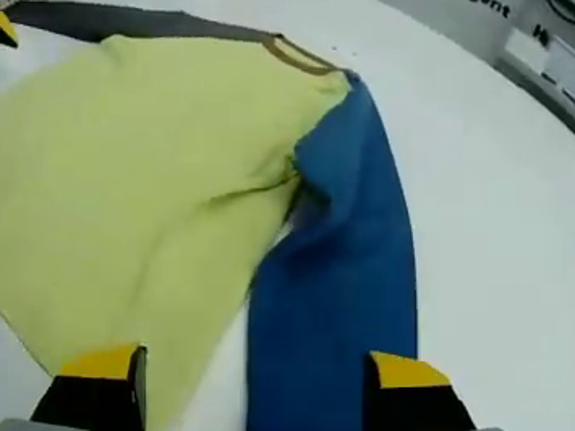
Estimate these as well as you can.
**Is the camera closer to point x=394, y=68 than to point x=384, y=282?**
no

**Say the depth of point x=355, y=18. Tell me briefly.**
About 24.8 inches.

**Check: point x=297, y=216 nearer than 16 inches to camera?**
yes

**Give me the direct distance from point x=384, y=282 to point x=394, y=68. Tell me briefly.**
15.3 inches or so.

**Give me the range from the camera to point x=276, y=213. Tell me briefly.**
9.1 inches.

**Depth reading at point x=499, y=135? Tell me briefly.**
18.1 inches from the camera.

